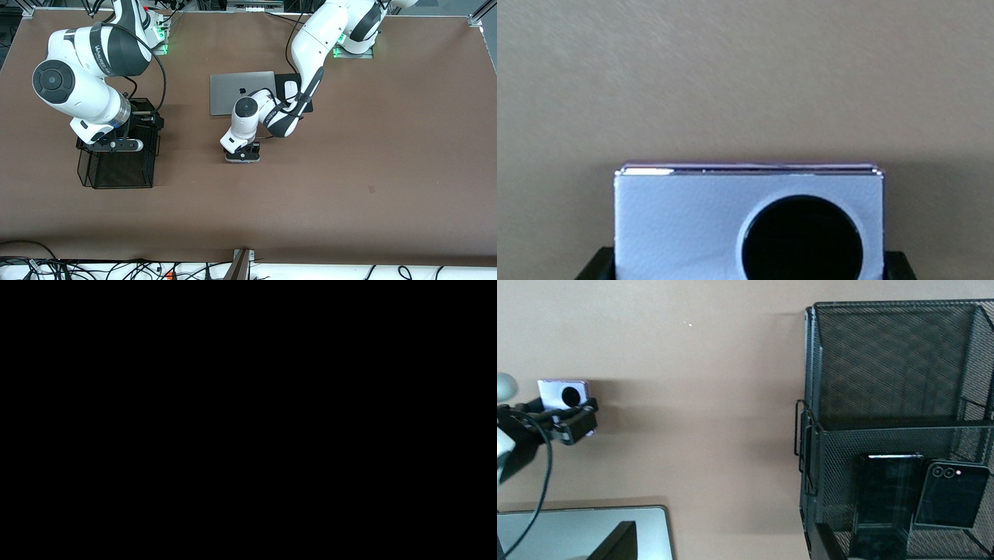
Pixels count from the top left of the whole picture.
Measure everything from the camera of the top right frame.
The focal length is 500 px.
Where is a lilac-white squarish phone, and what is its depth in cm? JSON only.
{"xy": [749, 272], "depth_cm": 12.8}
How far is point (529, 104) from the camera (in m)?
0.155
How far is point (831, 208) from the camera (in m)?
0.128
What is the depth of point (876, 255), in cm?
13.2
